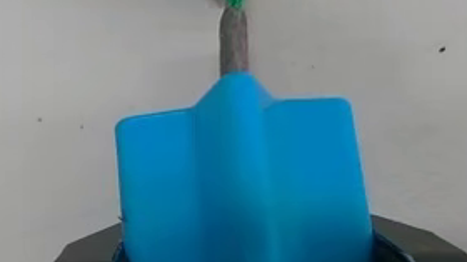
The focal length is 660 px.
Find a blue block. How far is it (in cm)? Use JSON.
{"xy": [247, 219], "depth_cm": 7.8}
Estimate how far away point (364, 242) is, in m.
0.081
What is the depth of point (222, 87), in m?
0.085
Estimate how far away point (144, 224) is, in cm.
8.3
